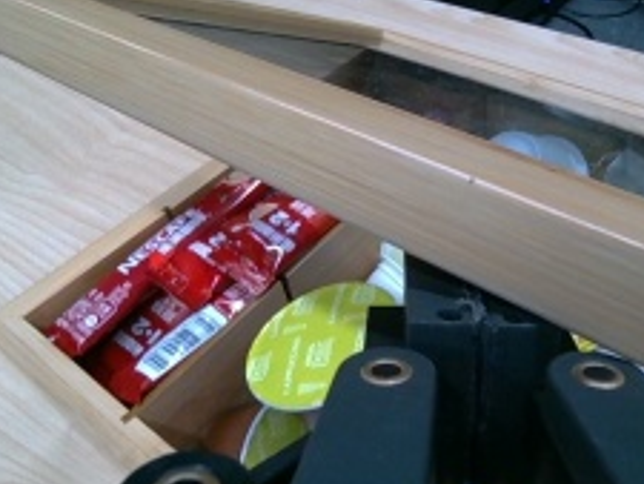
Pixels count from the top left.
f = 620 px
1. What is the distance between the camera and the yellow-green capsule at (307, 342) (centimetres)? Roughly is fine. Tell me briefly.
The yellow-green capsule at (307, 342) sits 20 centimetres from the camera.
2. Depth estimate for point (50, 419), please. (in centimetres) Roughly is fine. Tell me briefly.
The distance between the lens and point (50, 419) is 30 centimetres.
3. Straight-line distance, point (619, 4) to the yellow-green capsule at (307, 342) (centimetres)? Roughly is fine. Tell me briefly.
The straight-line distance between point (619, 4) and the yellow-green capsule at (307, 342) is 192 centimetres.
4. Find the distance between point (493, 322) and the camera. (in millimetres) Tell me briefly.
The distance from the camera to point (493, 322) is 76 millimetres.
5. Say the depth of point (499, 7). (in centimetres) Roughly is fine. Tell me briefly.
The camera is separated from point (499, 7) by 163 centimetres.
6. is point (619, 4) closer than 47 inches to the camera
No.
